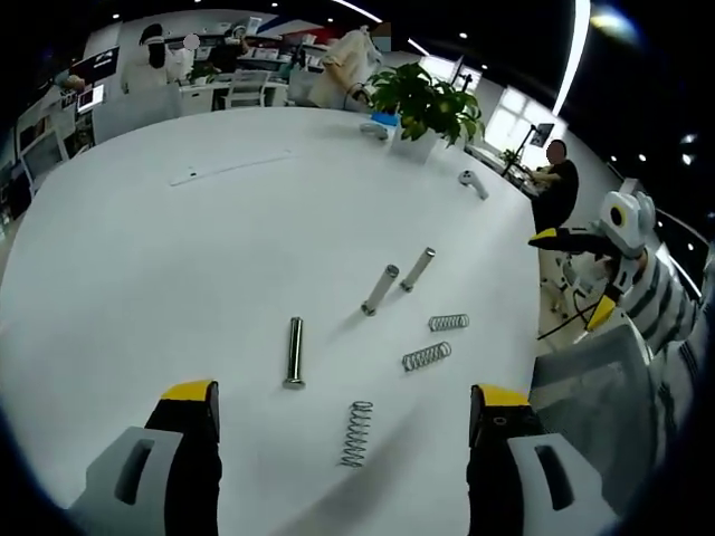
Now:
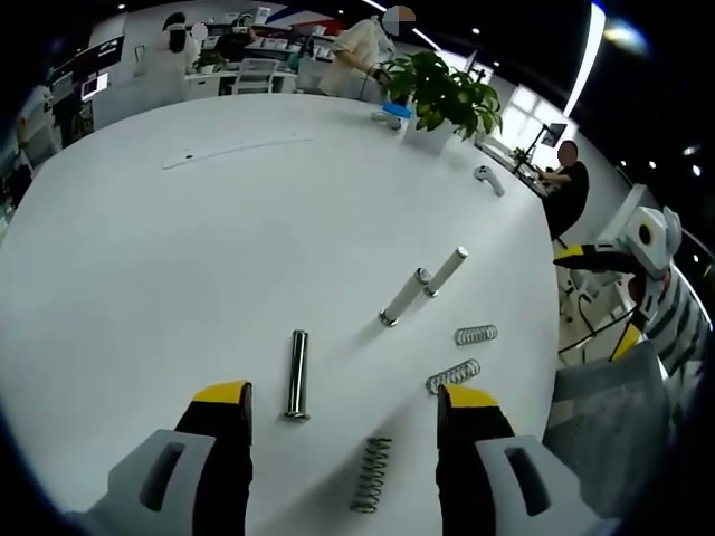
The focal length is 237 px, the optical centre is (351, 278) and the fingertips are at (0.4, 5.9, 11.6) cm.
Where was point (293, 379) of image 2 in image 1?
[291, 356]
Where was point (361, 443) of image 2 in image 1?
[347, 409]
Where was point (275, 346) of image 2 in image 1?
[272, 335]
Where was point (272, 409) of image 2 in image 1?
[272, 381]
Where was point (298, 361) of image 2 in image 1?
[296, 341]
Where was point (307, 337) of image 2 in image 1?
[302, 323]
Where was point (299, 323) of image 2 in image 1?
[295, 313]
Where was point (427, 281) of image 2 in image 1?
[396, 276]
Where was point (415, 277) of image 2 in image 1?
[386, 272]
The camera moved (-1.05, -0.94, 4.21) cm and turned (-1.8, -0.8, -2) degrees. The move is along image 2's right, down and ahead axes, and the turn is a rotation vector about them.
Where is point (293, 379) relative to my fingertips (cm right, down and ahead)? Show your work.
Same point in image 1: (291, 356)
Lens distortion: too large to triangulate
Estimated depth ≈ 13.0 cm
Right of the camera ≈ -3.5 cm
Down from the camera ≈ 6.1 cm
From the fingertips = (right, down, depth) − fingertips = (-3.5, 6.1, 13.0) − (0.4, 5.9, 11.6) = (-3.9, 0.2, 1.4) cm
Would the fingertips close on that exact spot? maybe
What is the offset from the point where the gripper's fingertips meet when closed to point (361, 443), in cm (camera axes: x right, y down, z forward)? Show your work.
Same point in image 1: (347, 409)
Lens distortion: too large to triangulate
Estimated depth ≈ 12.3 cm
Right of the camera ≈ 0.6 cm
Down from the camera ≈ 10.5 cm
From the fingertips = (right, down, depth) − fingertips = (0.6, 10.5, 12.3) − (0.4, 5.9, 11.6) = (0.2, 4.6, 0.7) cm
Would the fingertips close on that exact spot? no
